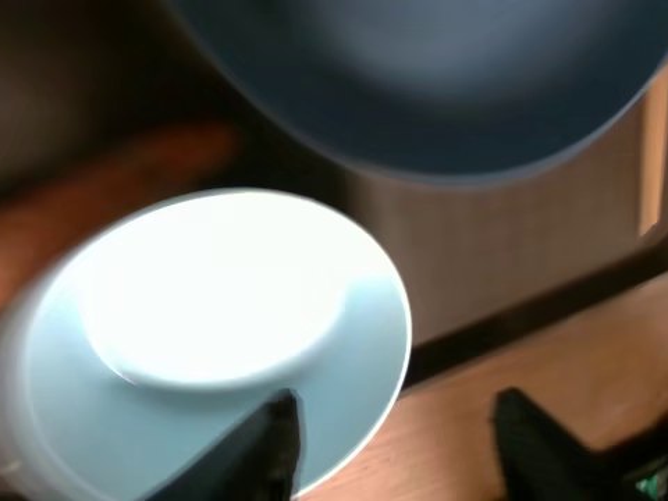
- My camera shows the carrot at (4, 242); should I move up or down in this frame to point straight at it?
- It's up.
- how far forward must the claw go to be level with the carrot at (4, 242)
Use centimeters. A rough figure will do.
- Something like 5 cm.
- How far is the carrot at (4, 242) displaced sideways from the gripper fingers in centimeters? A rough figure will do.
- Probably 12 cm to the left.
